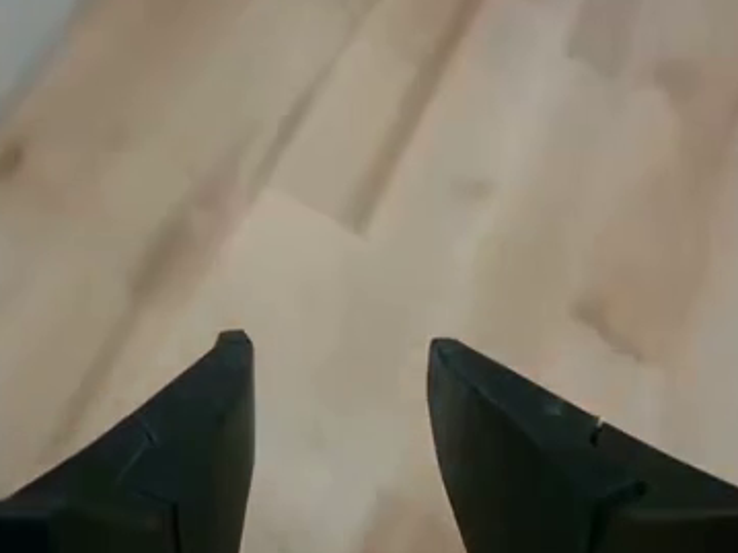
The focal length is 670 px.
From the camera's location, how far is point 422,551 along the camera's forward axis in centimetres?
25.8

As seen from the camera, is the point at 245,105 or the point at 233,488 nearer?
the point at 233,488

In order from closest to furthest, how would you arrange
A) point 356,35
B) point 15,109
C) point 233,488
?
point 233,488 < point 15,109 < point 356,35

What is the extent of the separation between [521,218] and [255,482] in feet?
0.582

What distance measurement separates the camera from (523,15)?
15.38 inches

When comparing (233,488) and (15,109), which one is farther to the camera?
(15,109)

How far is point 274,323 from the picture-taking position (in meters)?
0.270

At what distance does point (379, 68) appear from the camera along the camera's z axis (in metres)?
0.339

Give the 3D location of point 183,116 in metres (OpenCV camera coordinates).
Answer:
(-0.084, -0.073, 0.291)

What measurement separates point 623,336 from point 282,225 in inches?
6.58

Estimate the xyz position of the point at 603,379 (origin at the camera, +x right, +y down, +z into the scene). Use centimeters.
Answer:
(10.3, 4.5, 31.4)

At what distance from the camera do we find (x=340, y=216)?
299 mm

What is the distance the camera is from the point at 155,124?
0.933 feet

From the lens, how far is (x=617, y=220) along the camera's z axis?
13.91 inches

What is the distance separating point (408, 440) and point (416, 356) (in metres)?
0.035

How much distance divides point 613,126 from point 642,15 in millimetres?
98

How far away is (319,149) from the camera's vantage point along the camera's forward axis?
309mm

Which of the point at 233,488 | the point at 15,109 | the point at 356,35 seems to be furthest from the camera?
the point at 356,35

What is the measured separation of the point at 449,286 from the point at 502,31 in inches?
6.51

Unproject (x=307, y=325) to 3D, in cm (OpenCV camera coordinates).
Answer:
(-2.6, 2.0, 27.5)

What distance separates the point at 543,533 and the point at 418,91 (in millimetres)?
295

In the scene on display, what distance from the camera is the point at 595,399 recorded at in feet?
1.012

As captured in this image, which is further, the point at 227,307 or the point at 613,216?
the point at 613,216
